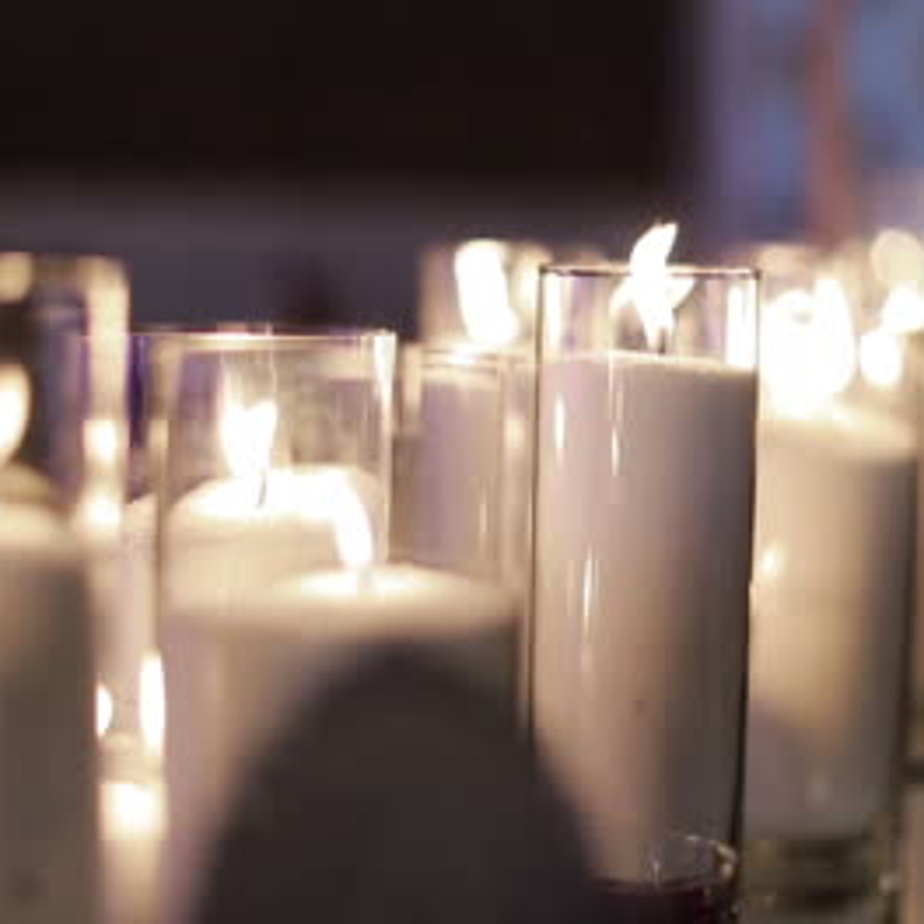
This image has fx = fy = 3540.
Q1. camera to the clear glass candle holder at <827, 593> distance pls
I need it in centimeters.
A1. 120.2 cm

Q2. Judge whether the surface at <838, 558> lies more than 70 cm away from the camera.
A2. yep

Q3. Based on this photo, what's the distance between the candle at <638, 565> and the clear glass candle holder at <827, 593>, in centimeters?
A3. 18.0 cm

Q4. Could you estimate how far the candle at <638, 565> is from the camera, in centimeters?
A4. 103.8 cm

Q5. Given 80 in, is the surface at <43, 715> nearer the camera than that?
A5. yep

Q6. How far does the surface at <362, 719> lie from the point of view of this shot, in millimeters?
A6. 948 mm

